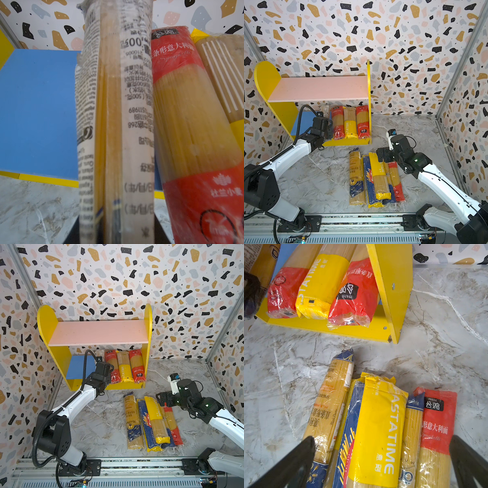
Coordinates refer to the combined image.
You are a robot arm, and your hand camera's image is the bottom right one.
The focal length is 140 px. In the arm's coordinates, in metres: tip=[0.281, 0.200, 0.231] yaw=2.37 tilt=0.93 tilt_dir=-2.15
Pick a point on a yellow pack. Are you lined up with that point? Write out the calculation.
Yellow pack: pixel (376, 429)
Where the gripper would land, going straight down: (404, 436)
Gap right in the picture ≈ -0.042 m
Gap up in the picture ≈ 0.010 m
Picture right, in the arm's axes = (cos(yaw), sin(yaw)) = (cos(2.37), sin(2.37)) = (-0.717, 0.697)
Picture up, in the arm's axes = (-sin(yaw), cos(yaw)) = (-0.697, -0.717)
Move = gap right × picture right + gap up × picture up = -0.042 × (-0.717, 0.697) + 0.010 × (-0.697, -0.717) = (0.023, -0.036) m
New position = tip + move = (0.281, 0.200) + (0.023, -0.036) = (0.304, 0.164) m
Distance to move = √(0.023² + (-0.036)²) = 0.043 m
Lined up (within 0.02 m)? 0.043 ≥ 0.02, so no
